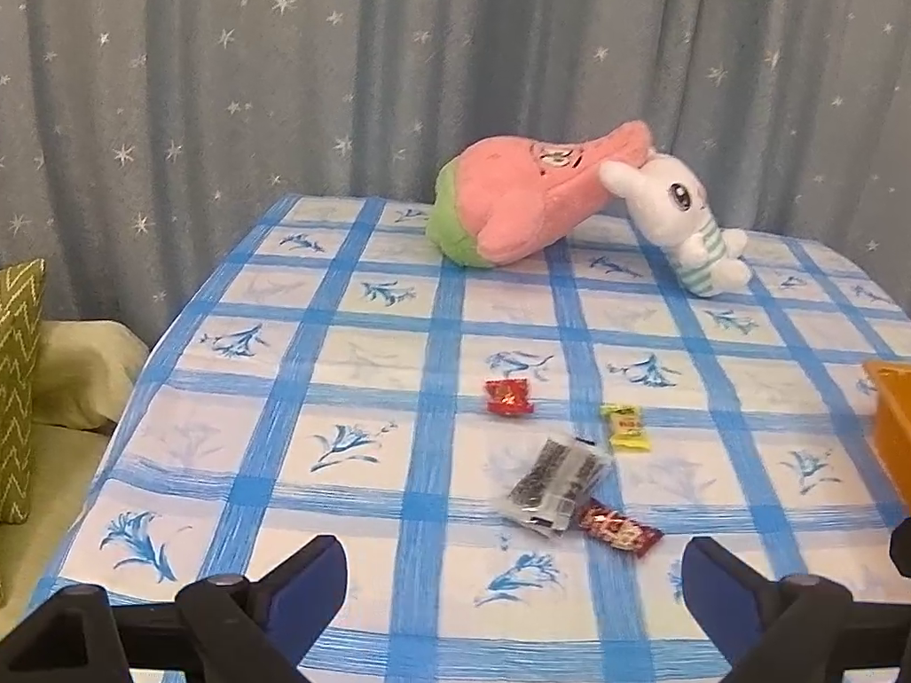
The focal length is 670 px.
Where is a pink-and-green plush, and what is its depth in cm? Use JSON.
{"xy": [511, 194], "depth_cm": 62.8}
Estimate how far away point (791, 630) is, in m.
0.080
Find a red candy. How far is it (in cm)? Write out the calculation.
Location: (609, 527)
Edges: (580, 512), (652, 546)
Size in pixels = sqrt((652 - 580)^2 + (546 - 512)^2) = 80 px
Real size ≈ 5.0 cm
Depth = focal length * real size / size in pixels = 670 * 5.0 / 80 = 41.9 cm
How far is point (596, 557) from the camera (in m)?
0.394
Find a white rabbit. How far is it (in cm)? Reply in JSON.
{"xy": [663, 194], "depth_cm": 62.2}
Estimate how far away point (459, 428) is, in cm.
47.9
